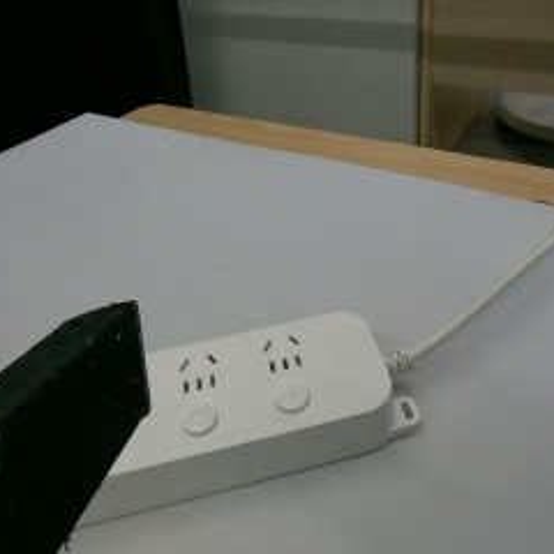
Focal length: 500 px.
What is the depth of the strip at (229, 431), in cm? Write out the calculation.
Physical size ≈ 7.1 cm
Endpoints: (207, 343), (243, 484)
Size in pixels = √((243 - 207)² + (484 - 343)²) = 146 px
Depth = focal length · physical size / size in pixels = 500 · 7.1 / 146 = 24.3 cm
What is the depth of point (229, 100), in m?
1.70
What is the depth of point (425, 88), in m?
1.47
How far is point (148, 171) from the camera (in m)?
0.49
